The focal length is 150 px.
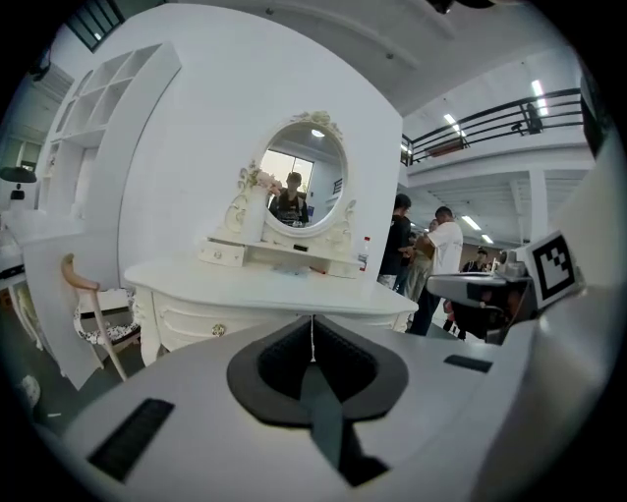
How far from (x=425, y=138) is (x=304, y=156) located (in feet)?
13.597

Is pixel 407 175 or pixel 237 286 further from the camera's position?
pixel 407 175

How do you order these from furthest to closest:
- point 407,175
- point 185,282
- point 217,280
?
1. point 407,175
2. point 217,280
3. point 185,282

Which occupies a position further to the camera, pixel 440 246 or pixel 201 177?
pixel 440 246

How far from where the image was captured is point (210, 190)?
0.581 meters

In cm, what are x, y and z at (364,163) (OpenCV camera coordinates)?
(30.1, -52.0, 77.8)

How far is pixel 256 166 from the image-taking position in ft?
1.720

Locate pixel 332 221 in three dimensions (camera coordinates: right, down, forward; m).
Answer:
(0.100, -0.155, 0.761)

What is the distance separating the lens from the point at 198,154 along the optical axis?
0.529 meters

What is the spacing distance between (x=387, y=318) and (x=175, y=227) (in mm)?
986

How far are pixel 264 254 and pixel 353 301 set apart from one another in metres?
0.435

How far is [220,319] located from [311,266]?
493mm

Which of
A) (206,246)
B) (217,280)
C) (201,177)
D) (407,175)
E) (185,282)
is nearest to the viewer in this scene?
(185,282)

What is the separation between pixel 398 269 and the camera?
1.353 m

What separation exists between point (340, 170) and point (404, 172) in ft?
11.539

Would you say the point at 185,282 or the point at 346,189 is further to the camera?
the point at 346,189

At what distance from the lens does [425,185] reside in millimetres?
2818

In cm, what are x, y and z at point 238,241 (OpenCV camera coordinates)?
(-29.3, -3.8, 54.1)

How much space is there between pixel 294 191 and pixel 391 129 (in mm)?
921

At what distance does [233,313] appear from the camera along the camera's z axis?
29.8 cm

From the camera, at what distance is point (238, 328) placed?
308 millimetres

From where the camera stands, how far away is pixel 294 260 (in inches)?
27.89

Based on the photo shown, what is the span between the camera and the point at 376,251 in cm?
91.0
